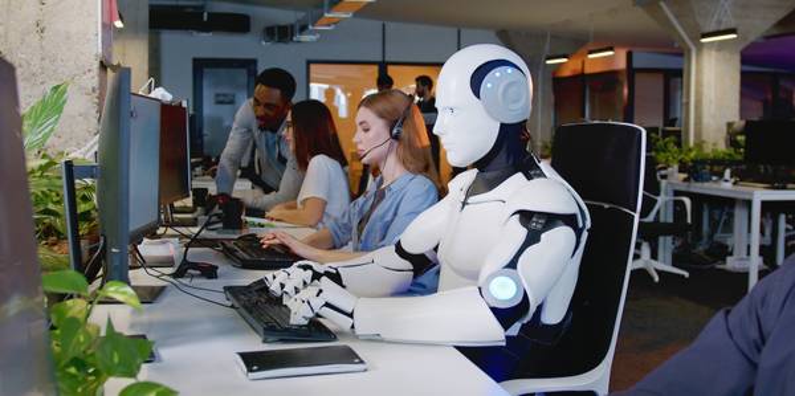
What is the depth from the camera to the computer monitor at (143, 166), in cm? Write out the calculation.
Edges: (144, 95), (142, 235)
Physical size across the view ≈ 33.5 cm
Size in pixels = √((144 − 142)² + (235 − 95)²) = 140 px
Focal length ≈ 870 px
Depth = focal length × physical size / size in pixels = 870 × 33.5 / 140 = 208.2 cm
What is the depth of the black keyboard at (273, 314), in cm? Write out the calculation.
Edges: (224, 287), (336, 339)
Physical size across the view ≈ 25.0 cm
Size in pixels = √((336 − 224)² + (339 − 287)²) = 123 px
Depth = focal length × physical size / size in pixels = 870 × 25.0 / 123 = 176.8 cm
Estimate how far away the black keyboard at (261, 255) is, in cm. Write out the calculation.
Edges: (221, 247), (302, 259)
Physical size across the view ≈ 25.3 cm
Size in pixels = √((302 − 221)² + (259 − 247)²) = 82 px
Depth = focal length × physical size / size in pixels = 870 × 25.3 / 82 = 268.4 cm
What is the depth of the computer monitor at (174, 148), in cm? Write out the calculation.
Edges: (173, 104), (173, 203)
Physical size across the view ≈ 34.4 cm
Size in pixels = 203 − 104 = 99 px
Depth = focal length × physical size / size in pixels = 870 × 34.4 / 99 = 302.3 cm
